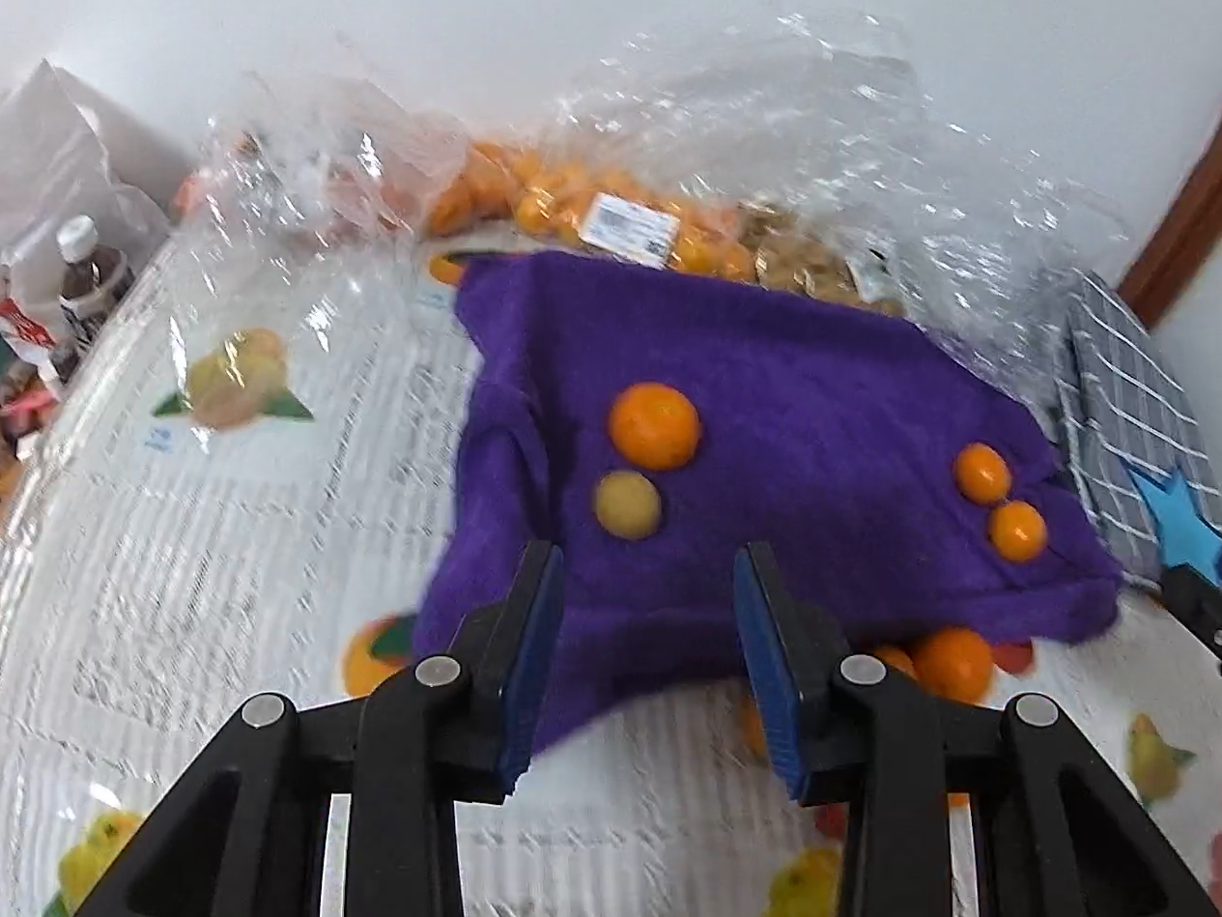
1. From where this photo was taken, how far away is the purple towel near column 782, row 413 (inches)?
12.8
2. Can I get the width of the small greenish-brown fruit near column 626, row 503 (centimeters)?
2.7
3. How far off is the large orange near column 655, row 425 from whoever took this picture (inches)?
10.1
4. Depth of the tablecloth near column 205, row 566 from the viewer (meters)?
0.180
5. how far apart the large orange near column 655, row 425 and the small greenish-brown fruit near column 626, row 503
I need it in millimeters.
41
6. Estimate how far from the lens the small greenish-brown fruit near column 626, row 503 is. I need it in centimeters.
23.2
